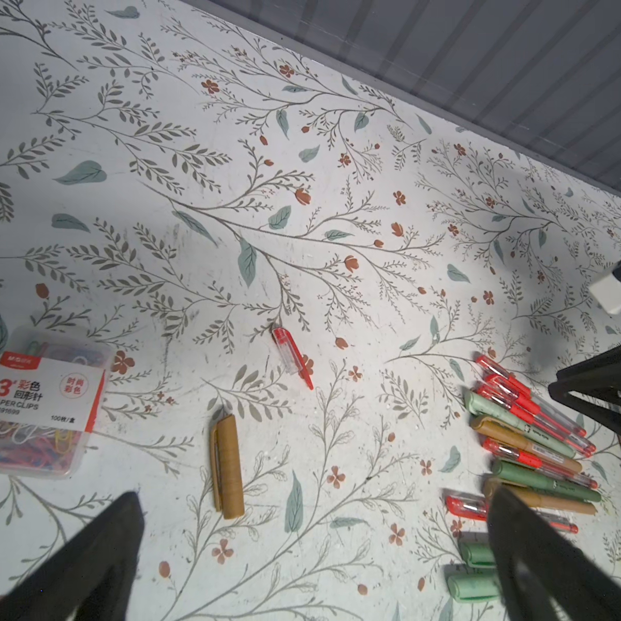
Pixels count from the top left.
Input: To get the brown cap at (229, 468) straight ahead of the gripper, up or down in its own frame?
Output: down
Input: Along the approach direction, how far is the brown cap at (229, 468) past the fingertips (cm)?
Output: 9.2 cm
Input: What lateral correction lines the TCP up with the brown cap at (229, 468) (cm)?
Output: left by 5.2 cm
